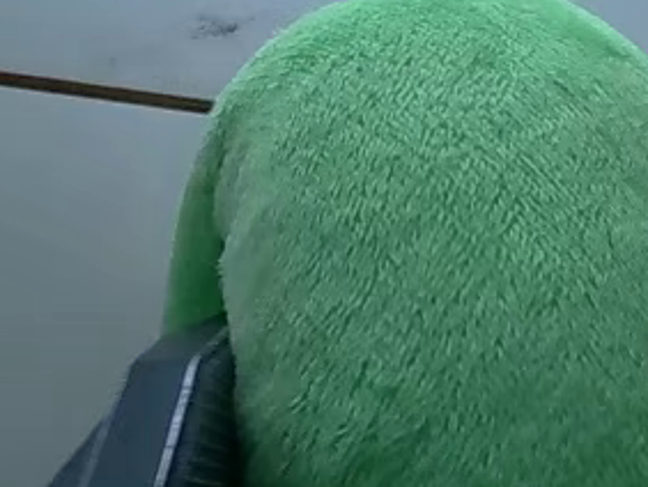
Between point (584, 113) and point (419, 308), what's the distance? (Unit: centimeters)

2.8 centimeters.

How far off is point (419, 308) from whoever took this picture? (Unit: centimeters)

7.6 centimeters.

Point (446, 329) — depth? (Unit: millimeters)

75 millimeters.

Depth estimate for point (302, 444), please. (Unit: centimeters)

7.4 centimeters.

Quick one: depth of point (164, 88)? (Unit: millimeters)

138 millimeters.

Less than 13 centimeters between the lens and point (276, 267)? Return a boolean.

True

